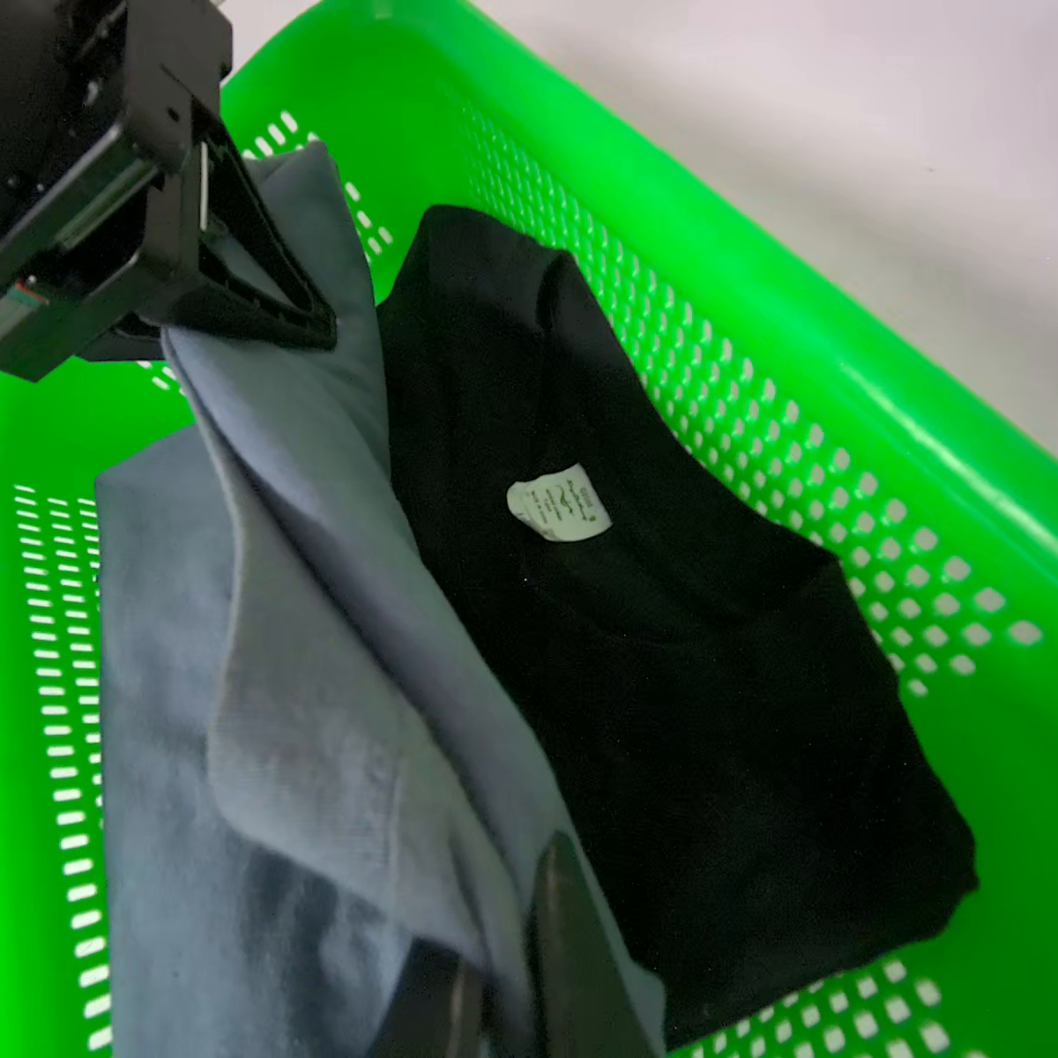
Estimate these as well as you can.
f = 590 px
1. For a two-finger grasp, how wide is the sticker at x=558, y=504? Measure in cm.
Roughly 2.9 cm
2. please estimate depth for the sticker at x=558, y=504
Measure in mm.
Roughly 214 mm
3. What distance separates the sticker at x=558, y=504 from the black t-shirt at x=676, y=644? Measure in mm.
Roughly 62 mm
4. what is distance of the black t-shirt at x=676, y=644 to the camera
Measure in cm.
Roughly 18.0 cm
